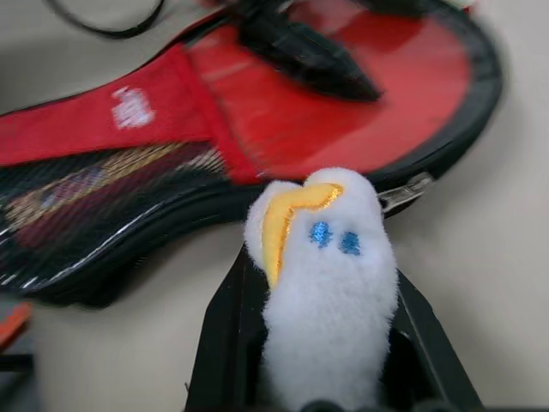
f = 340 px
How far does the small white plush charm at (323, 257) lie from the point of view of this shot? 6.2cm.
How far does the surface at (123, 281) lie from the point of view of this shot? 15.5cm.
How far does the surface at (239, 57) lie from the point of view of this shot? 17.6cm.
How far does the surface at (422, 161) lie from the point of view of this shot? 12.8cm.
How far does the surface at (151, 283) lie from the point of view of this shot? 15.3cm.
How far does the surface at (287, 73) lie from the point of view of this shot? 16.0cm.
